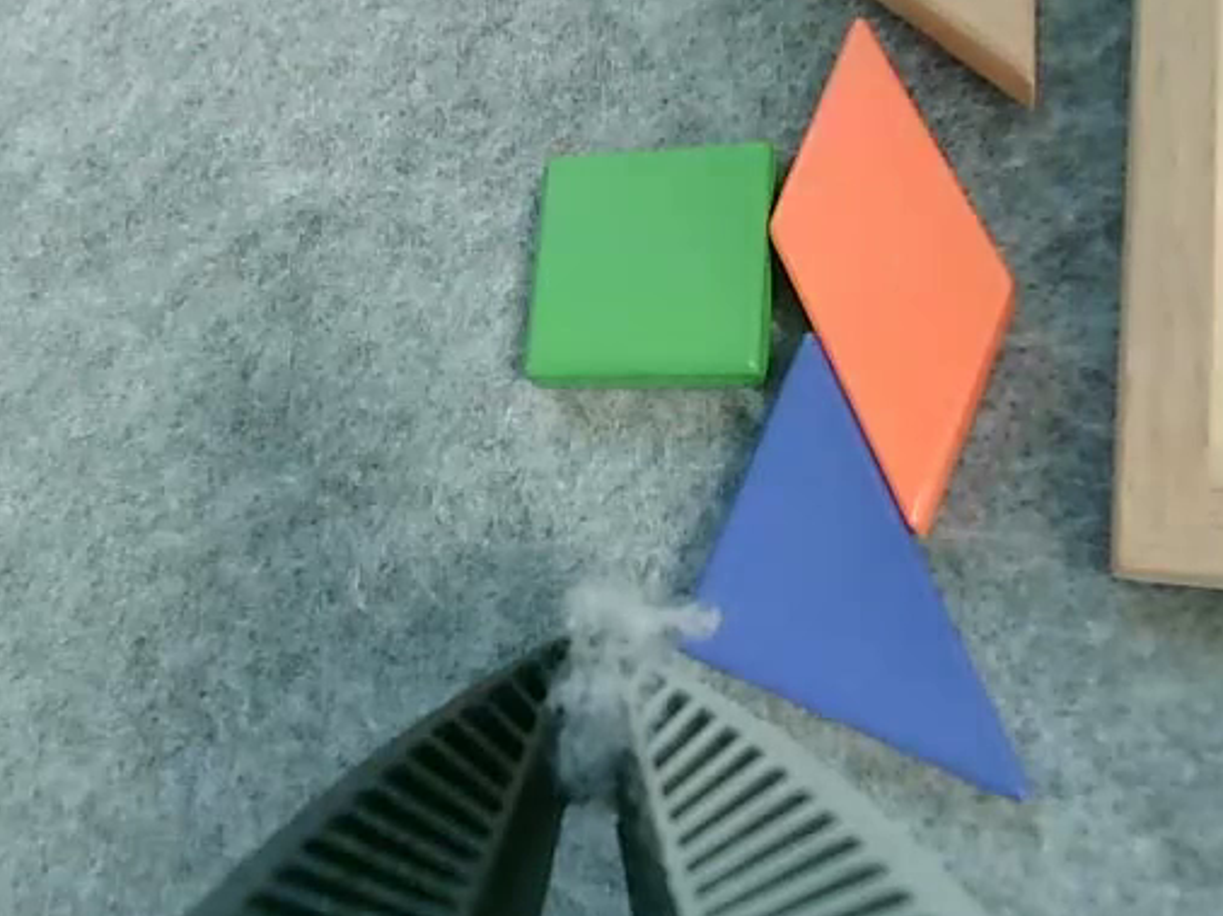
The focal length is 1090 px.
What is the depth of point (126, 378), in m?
0.20
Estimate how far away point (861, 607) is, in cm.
13.8
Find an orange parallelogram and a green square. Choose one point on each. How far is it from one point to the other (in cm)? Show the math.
Orange parallelogram: pixel (895, 296), depth ≈ 14.5 cm
Green square: pixel (651, 267), depth ≈ 15.9 cm
Gap across the image ≈ 3.3 cm
Depth gap = 15.9 - 14.5 = 1.4 cm
Distance = √(gap across the image² + depth gap²) = √(3.3² + 1.4²) = 3.6 cm
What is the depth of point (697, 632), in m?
0.14
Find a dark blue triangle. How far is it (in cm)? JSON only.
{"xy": [835, 607], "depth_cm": 13.9}
